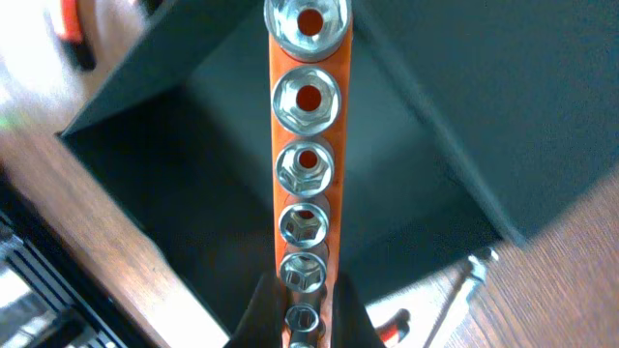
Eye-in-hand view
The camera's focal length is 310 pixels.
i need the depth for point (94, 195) Somewhere near 0.314 meters.
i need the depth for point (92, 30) Somewhere near 0.260 meters.
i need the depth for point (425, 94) Somewhere near 0.133 meters.
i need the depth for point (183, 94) Somewhere near 0.251 meters.
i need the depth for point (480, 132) Somewhere near 0.136 meters.
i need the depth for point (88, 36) Somewhere near 0.262 meters.
